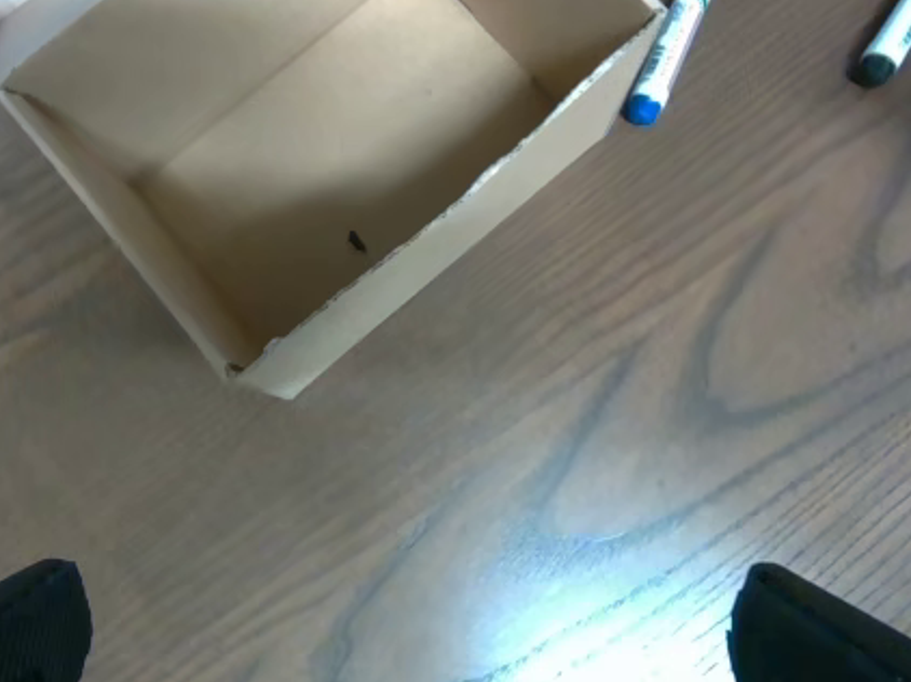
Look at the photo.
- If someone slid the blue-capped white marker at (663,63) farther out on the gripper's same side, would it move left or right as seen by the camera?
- right
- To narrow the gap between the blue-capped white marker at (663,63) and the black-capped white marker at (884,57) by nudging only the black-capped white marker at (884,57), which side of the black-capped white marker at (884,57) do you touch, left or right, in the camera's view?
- right
